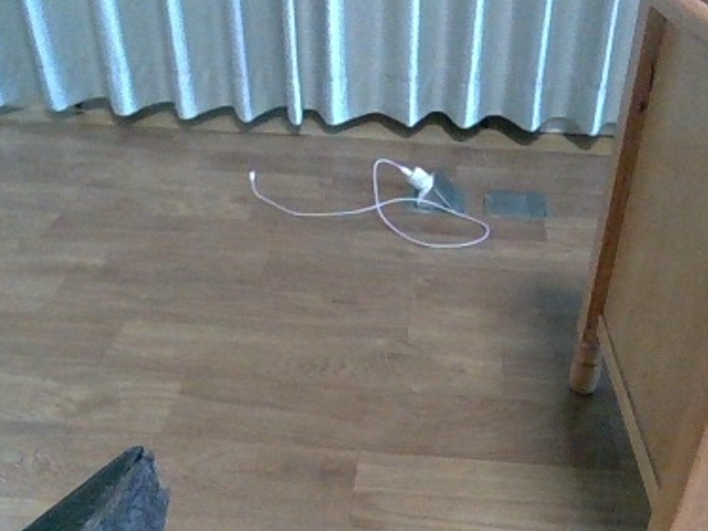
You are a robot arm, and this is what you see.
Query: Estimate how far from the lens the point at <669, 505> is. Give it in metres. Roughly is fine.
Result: The camera is 0.57 m from the point at <669, 505>.
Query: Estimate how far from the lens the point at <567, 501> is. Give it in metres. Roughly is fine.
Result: The camera is 0.80 m from the point at <567, 501>.
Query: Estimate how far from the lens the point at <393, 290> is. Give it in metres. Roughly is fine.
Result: The camera is 1.19 m from the point at <393, 290>.
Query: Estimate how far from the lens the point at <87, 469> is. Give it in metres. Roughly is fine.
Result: The camera is 0.85 m from the point at <87, 469>.
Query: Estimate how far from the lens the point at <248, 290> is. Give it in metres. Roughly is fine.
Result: The camera is 1.18 m from the point at <248, 290>.
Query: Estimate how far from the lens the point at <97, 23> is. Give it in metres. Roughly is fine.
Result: The camera is 1.69 m from the point at <97, 23>.
